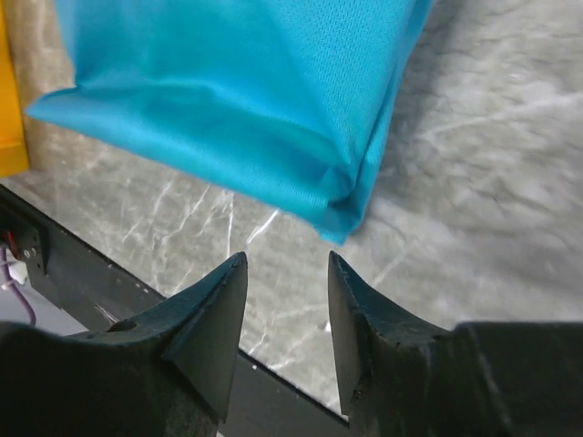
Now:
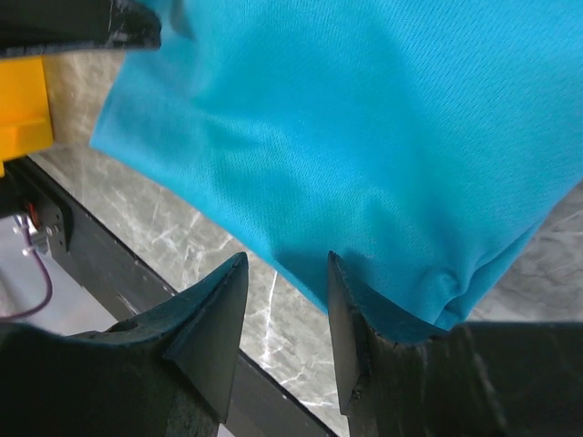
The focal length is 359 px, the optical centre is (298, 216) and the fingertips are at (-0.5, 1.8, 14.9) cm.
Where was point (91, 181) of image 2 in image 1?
[64, 196]
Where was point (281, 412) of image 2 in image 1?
[254, 385]
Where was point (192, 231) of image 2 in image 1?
[156, 219]
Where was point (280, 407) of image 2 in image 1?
[252, 380]
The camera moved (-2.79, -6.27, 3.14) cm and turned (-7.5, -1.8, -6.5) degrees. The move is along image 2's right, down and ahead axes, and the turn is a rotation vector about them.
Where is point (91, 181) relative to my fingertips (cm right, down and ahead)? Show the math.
Same point in image 1: (64, 196)
Lens distortion: small
With the camera's turn undone = (64, 196) rotated by (7.5, 1.8, 6.5) degrees = (82, 123)
Parallax in y = 123 - 181 = -58 px
Pixels from centre = 123 - 216 = -93 px
Depth = (focal length · move down - pixels from centre · move ahead) / parallax = (359 · (-6.27) - (-93) · 3.14) / (-58) = (-2250.93 - (-292.02)) / (-58) = -1958.91 / (-58) = 33.8 cm
Right of the camera ≈ -19.7 cm
Down from the camera ≈ -3.3 cm
Offset = (right, down, depth) - fingertips = (-19.7, -3.3, 33.8) - (-0.5, 1.8, 14.9) = (-19.2, -5.1, 18.9) cm
If I closed now, would that point be between the fingertips? no
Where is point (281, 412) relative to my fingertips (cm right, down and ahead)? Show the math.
Same point in image 1: (254, 385)
Lens distortion: small
With the camera's turn undone = (254, 385) rotated by (7.5, 1.8, 6.5) degrees = (252, 325)
Parallax in y = 325 - 412 = -87 px
Pixels from centre = 325 - 216 = 109 px
Depth = (focal length · move down - pixels from centre · move ahead) / parallax = (359 · (-6.27) - 109 · 3.14) / (-87) = (-2250.93 - 342.26) / (-87) = -2593.19 / (-87) = 29.8 cm
Right of the camera ≈ -1.5 cm
Down from the camera ≈ 16.4 cm
Offset = (right, down, depth) - fingertips = (-1.5, 16.4, 29.8) - (-0.5, 1.8, 14.9) = (-1.0, 14.6, 14.9) cm
If I closed now, would that point be between the fingertips? no
